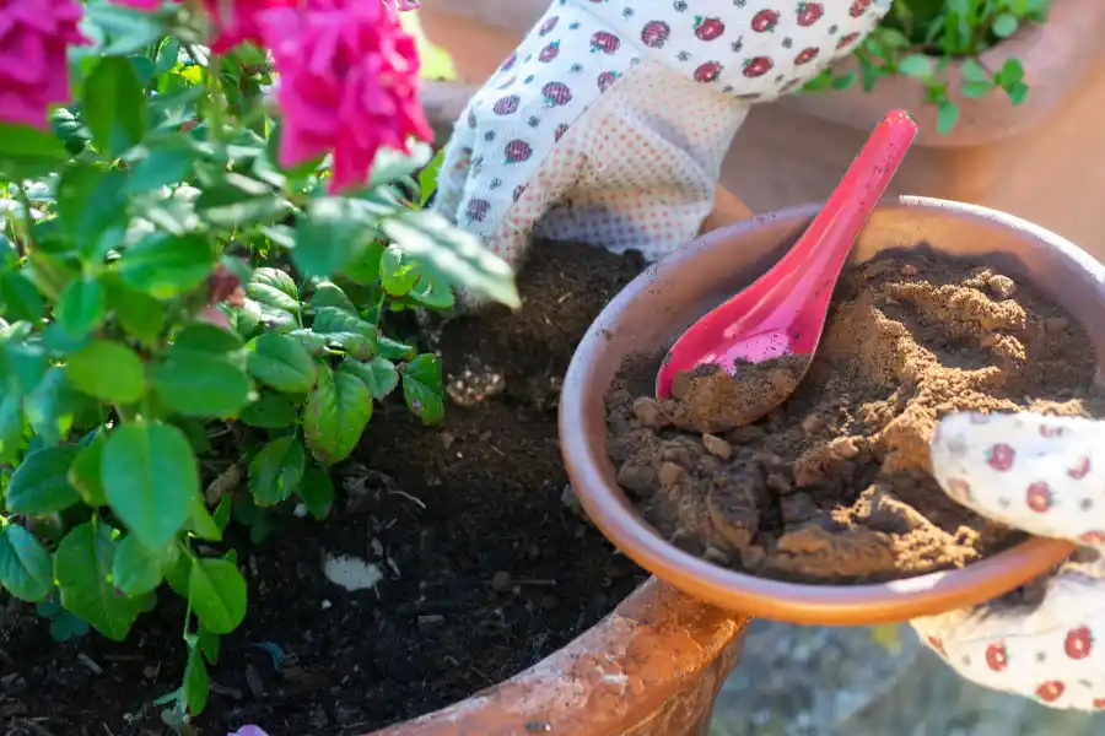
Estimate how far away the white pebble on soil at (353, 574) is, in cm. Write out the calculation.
Endpoints: (322, 567), (382, 578)
True size ≈ 2.2 cm
Apparent size = √((382 − 322)² + (578 − 567)²) = 61 px
Focal length ≈ 2760 px
Depth = focal length × true size / apparent size = 2760 × 2.2 / 61 = 99.5 cm
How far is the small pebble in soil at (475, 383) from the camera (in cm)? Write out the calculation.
Endpoints: (447, 395), (503, 374)
True size ≈ 2.2 cm
Apparent size = √((503 − 447)² + (395 − 374)²) = 60 px
Depth = focal length × true size / apparent size = 2760 × 2.2 / 60 = 101.2 cm
